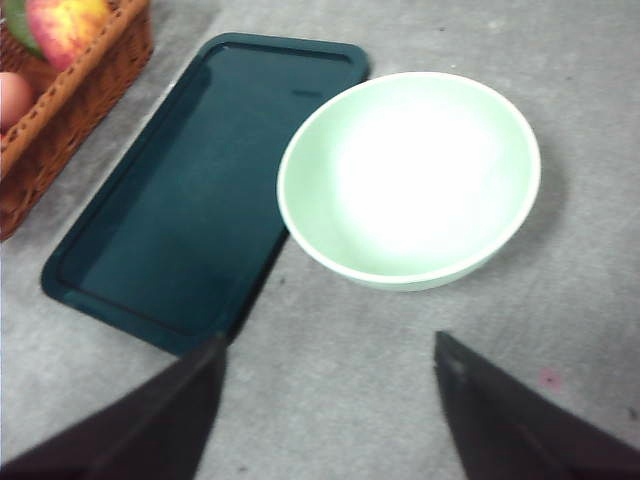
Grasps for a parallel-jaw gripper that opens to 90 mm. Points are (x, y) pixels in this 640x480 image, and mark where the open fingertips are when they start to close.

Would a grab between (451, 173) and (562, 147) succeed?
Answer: Yes

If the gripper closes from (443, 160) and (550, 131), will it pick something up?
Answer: Yes

